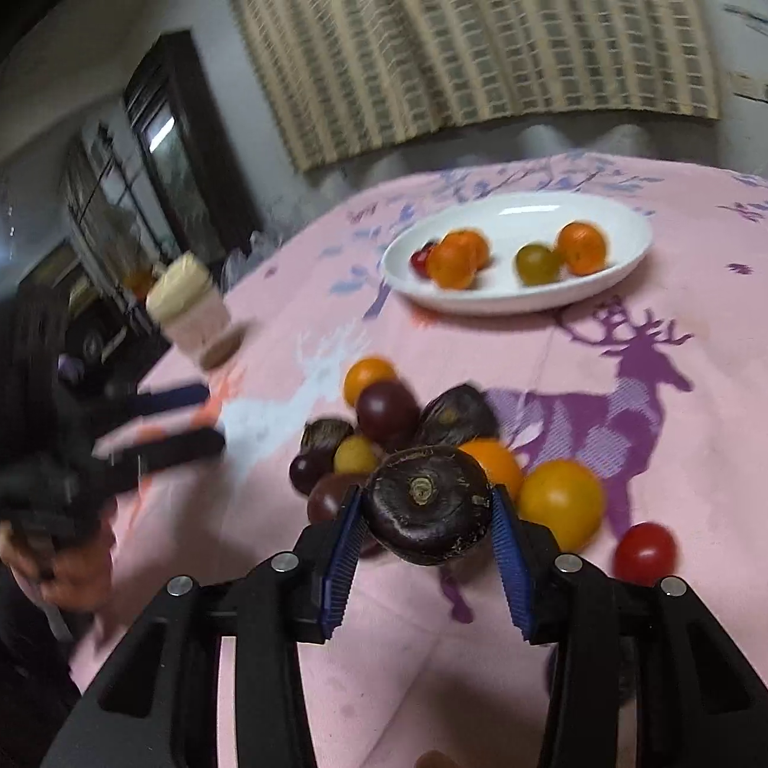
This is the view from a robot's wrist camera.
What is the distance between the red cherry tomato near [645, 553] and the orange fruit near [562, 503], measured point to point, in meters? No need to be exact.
0.04 meters
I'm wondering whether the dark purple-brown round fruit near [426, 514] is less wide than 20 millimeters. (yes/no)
No
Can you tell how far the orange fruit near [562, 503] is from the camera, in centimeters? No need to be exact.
13 centimeters
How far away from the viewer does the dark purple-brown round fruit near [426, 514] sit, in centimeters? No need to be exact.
10 centimeters
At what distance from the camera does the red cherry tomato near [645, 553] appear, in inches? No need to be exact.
4 inches
